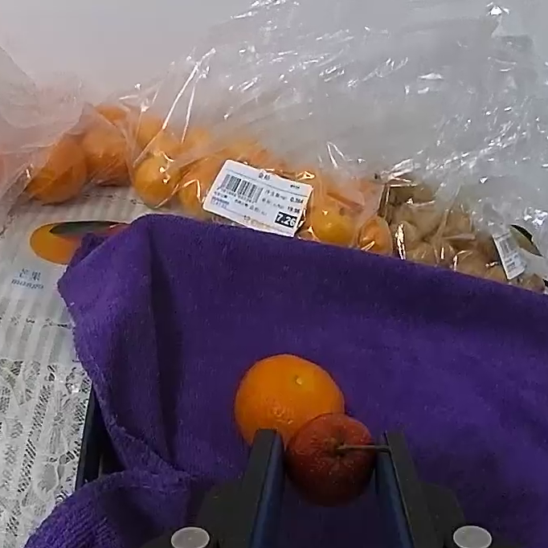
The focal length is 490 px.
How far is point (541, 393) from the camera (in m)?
0.266
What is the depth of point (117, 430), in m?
0.140
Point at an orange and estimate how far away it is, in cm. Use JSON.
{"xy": [284, 390], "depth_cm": 17.2}
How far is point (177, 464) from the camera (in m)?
0.163
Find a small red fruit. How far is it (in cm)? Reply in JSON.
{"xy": [329, 473], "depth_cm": 11.3}
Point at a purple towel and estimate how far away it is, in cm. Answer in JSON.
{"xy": [494, 379], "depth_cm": 25.8}
